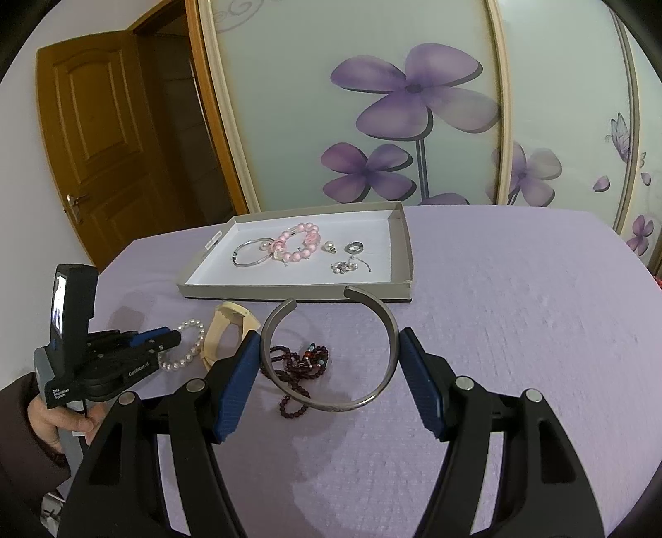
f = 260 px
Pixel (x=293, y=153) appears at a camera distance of 70.9 centimeters.
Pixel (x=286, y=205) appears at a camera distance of 82.4 centimeters.
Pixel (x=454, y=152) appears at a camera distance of 62.5 centimeters.
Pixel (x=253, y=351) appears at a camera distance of 10.6 centimeters.
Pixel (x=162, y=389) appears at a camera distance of 20.3 centimeters.
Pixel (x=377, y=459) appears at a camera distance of 13.9 centimeters.
